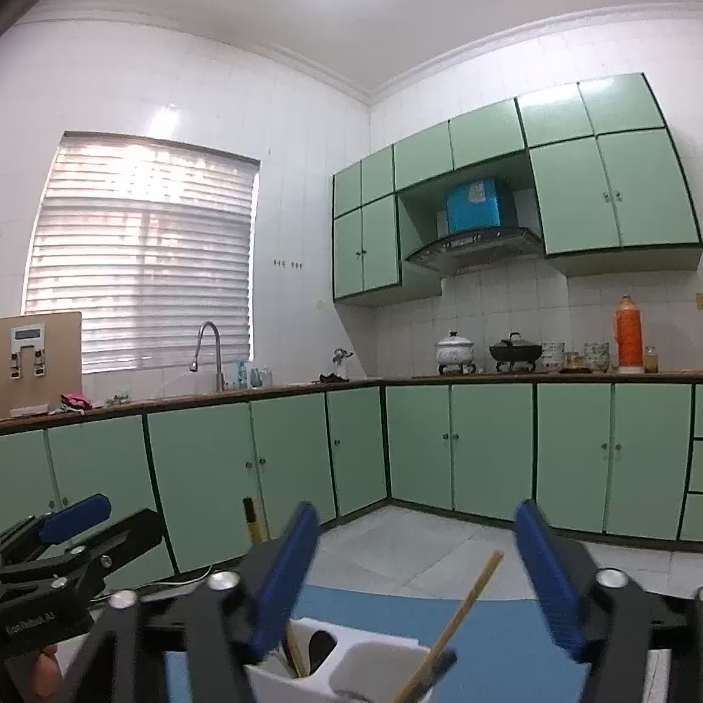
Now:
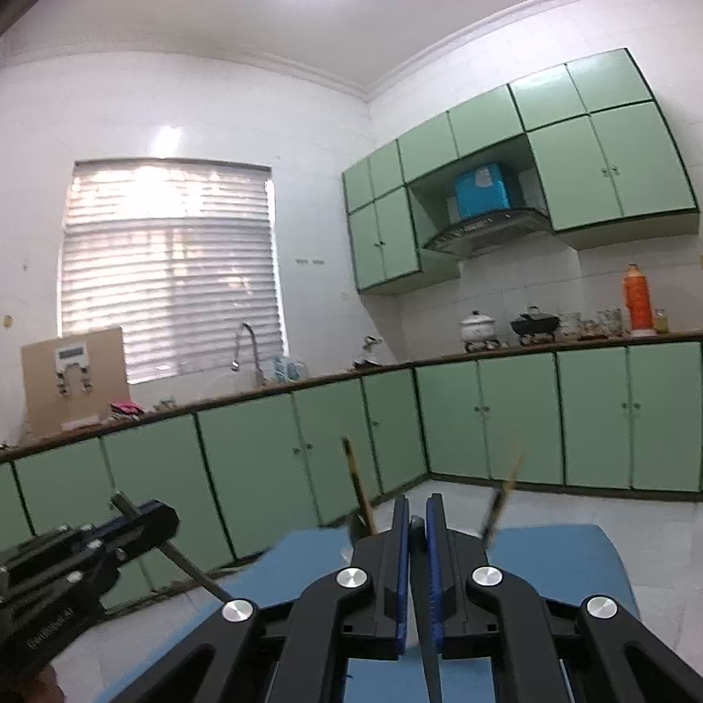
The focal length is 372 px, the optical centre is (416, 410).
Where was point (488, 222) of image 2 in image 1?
[477, 239]
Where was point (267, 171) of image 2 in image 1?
[256, 164]
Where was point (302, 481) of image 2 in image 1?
[252, 497]
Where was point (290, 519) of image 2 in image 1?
[237, 536]
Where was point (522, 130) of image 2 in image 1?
[524, 146]
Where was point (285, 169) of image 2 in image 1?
[275, 164]
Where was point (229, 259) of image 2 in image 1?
[203, 252]
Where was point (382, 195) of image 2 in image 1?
[371, 202]
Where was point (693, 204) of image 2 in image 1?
[696, 239]
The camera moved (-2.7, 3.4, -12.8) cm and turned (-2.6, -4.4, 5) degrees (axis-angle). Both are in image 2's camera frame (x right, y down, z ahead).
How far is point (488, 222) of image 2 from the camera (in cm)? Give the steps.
Same point in image 1: (477, 239)
Lens distortion: too large to triangulate
Estimated depth ≈ 187.2 cm
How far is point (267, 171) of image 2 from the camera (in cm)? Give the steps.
Same point in image 1: (256, 164)
Lens distortion: too large to triangulate
Estimated depth ≈ 208.0 cm
